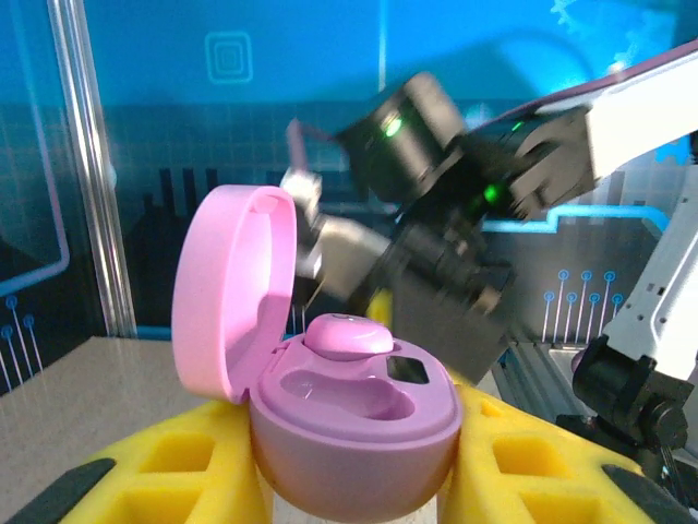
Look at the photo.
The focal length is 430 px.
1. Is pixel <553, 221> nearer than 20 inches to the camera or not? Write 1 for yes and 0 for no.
0
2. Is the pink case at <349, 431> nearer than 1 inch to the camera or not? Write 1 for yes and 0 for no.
0
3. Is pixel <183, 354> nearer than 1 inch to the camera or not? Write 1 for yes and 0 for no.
0
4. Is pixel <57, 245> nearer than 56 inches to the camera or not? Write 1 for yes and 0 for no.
1
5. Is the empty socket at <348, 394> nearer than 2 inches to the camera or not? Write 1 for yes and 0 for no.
0
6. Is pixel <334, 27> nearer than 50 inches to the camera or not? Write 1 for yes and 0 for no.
1
